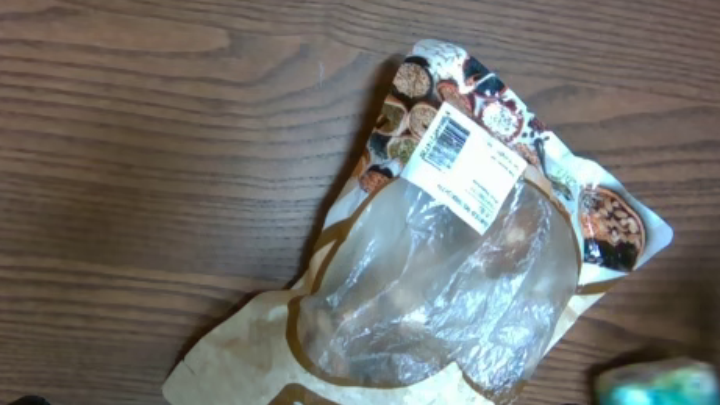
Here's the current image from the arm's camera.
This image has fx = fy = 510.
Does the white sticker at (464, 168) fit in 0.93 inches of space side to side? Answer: no
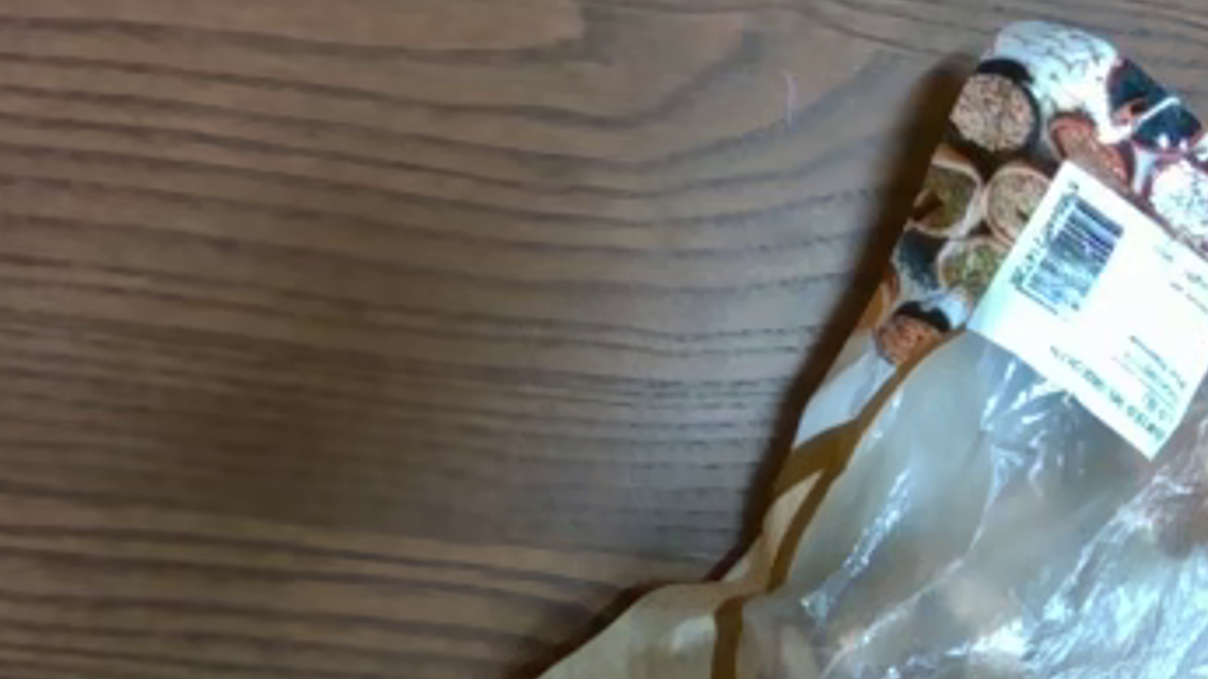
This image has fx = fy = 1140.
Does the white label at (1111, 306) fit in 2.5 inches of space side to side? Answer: yes
